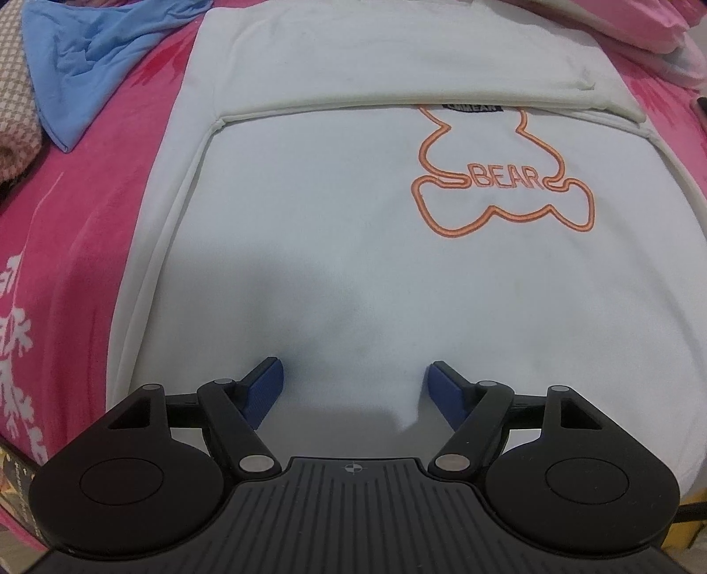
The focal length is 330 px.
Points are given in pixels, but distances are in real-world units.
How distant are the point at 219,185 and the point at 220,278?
62 mm

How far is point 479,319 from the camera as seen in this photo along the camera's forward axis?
0.519ft

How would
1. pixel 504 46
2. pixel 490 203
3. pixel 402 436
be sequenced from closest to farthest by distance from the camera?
pixel 402 436, pixel 490 203, pixel 504 46

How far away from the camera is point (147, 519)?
3.9 centimetres

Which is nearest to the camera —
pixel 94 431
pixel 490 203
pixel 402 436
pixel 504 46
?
pixel 94 431

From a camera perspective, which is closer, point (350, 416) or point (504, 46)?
point (350, 416)

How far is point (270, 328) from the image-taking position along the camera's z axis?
0.155 metres

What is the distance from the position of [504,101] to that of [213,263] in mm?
237

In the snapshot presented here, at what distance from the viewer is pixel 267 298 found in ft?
0.523

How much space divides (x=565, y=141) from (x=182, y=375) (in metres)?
0.304

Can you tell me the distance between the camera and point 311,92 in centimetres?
20.1

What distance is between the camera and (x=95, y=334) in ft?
0.493

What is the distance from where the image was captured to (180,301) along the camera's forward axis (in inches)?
6.17

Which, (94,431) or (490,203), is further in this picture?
(490,203)

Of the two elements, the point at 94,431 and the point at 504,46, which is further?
the point at 504,46

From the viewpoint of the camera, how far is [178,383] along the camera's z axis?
0.473 ft

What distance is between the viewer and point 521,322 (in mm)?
158

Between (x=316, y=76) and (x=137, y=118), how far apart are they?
0.525 feet

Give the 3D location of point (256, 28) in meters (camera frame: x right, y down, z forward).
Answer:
(-0.099, -0.257, 0.234)

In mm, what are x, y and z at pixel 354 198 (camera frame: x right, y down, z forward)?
(-2, -51, 177)

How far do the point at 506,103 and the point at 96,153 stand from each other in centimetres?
34.1

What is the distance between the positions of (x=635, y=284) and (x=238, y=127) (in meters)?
0.296

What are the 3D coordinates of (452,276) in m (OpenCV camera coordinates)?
(0.049, -0.007, 0.165)
